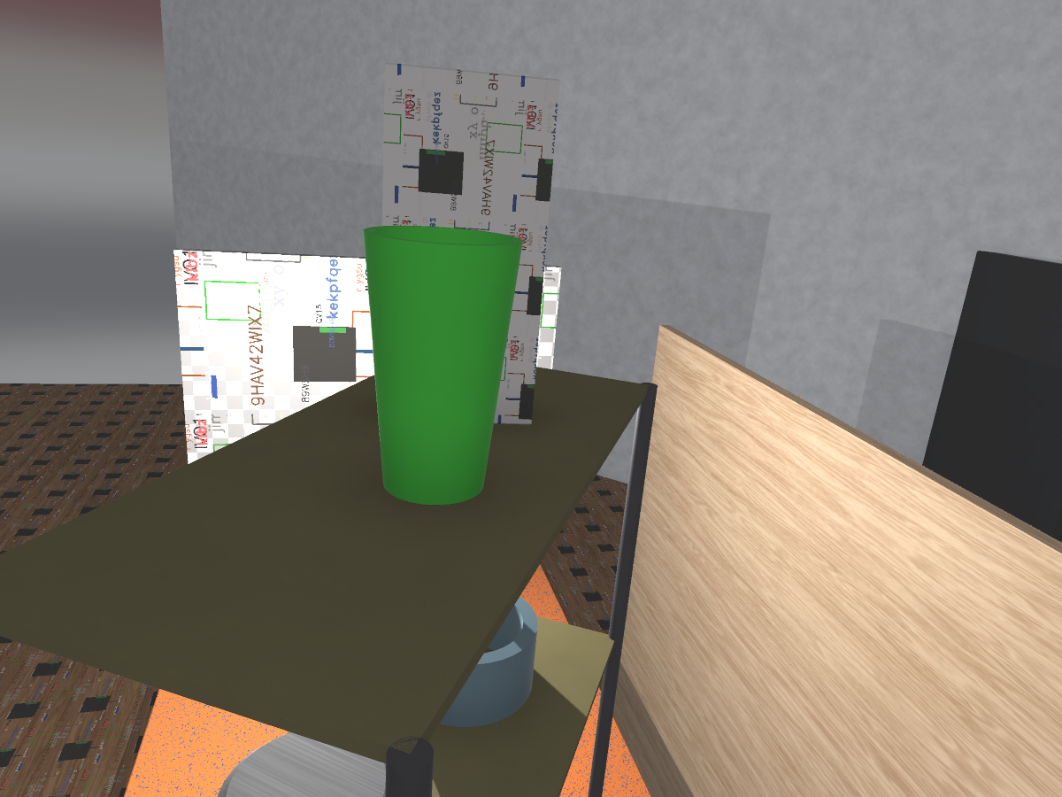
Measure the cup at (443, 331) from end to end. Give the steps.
Real size ≈ 12.4 cm
Opposite edges: (443, 228), (443, 504)
Size in the image = 504 − 228 = 276 px
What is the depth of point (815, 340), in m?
3.192
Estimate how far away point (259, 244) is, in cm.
475.6
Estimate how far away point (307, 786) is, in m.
0.282
